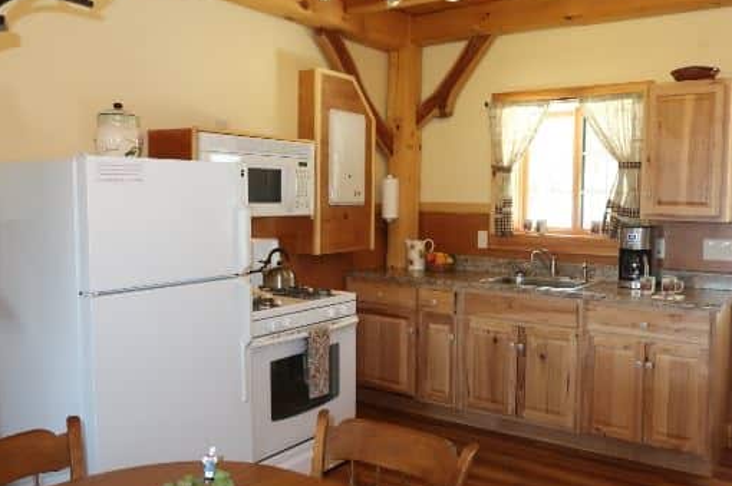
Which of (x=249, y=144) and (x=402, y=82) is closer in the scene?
(x=249, y=144)

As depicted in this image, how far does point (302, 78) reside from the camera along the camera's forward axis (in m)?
4.27

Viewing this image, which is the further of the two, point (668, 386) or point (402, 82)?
point (402, 82)

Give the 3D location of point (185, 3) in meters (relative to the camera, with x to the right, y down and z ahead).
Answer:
(-0.94, -1.25, 3.68)

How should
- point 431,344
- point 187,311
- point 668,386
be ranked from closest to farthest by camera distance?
point 187,311 < point 668,386 < point 431,344

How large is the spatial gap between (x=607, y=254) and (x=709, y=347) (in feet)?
3.41

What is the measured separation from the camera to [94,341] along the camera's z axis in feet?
8.09

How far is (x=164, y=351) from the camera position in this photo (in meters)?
2.71

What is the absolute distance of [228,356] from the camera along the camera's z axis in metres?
3.00

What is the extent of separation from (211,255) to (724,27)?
10.4 feet

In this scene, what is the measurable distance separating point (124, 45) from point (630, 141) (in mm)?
2918

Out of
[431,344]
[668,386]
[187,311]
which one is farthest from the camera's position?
[431,344]

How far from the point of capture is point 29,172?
103 inches

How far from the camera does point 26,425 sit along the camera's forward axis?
8.94 ft

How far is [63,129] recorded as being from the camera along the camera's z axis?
3.14 metres

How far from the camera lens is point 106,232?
2503mm

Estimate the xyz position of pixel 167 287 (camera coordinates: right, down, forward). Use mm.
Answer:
(-768, 172, 2721)

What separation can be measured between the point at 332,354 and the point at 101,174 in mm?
1631

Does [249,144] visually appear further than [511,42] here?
No

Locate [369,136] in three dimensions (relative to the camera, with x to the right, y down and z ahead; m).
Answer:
(0.03, -0.70, 4.58)

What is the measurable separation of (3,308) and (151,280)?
626 millimetres

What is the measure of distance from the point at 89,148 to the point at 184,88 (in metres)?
0.66

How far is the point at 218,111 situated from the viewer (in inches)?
153
